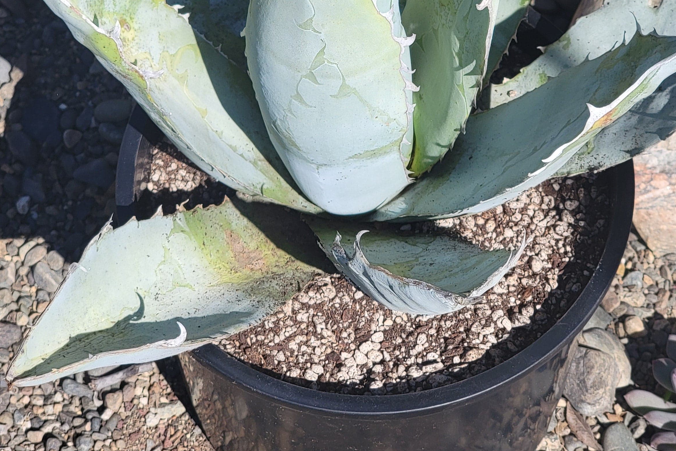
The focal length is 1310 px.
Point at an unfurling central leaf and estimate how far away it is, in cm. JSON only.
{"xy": [330, 77], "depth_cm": 60.3}
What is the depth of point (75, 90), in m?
0.970
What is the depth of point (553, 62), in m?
0.724
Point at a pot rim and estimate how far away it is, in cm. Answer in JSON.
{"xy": [431, 395], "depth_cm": 68.8}
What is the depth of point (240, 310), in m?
0.664
